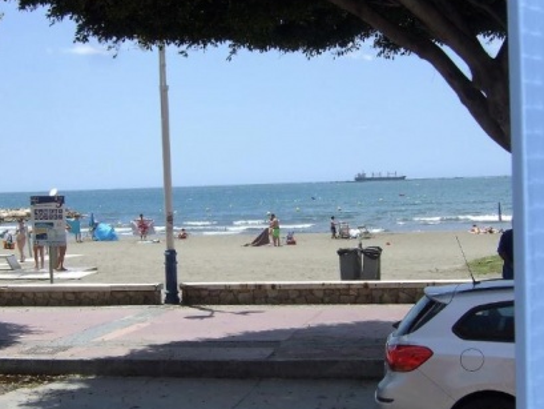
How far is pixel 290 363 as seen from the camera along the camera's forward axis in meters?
10.8

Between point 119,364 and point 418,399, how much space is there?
18.4 feet

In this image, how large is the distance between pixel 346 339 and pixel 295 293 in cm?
391

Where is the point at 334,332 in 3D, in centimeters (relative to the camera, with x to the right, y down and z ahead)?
(94, 193, 1293)

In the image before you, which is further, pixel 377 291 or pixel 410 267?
pixel 410 267

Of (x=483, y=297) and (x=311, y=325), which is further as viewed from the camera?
(x=311, y=325)

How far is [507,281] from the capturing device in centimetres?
753

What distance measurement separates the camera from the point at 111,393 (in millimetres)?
10389

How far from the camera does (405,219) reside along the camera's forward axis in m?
75.2

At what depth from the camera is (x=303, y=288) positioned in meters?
16.0

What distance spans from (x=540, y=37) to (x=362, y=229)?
49280 millimetres

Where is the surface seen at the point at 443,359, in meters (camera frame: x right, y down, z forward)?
(1.35, 1.21, 6.75)

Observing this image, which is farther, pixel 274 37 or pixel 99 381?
pixel 274 37

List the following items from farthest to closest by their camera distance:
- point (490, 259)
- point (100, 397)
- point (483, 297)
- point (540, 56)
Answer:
point (490, 259) → point (100, 397) → point (483, 297) → point (540, 56)

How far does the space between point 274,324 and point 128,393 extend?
4.06 m

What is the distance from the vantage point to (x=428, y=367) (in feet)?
22.2

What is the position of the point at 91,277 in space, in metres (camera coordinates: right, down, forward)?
(-4.87, 1.97, 22.89)

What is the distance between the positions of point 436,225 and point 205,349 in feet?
176

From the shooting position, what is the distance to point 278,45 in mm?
13897

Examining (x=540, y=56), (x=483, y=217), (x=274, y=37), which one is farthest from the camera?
(x=483, y=217)

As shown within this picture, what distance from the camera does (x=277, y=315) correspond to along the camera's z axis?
15030 mm

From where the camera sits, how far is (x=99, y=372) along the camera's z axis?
1141 cm

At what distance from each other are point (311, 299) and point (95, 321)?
4020 mm
